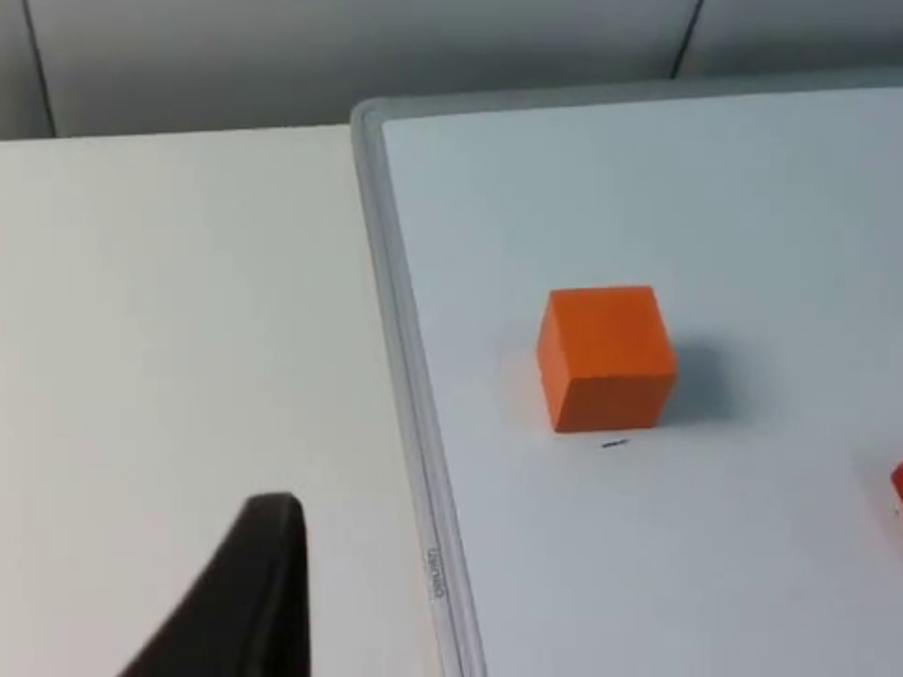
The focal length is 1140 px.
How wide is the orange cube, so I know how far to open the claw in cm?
6.6cm
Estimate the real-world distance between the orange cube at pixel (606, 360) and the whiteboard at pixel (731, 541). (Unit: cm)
10.1cm
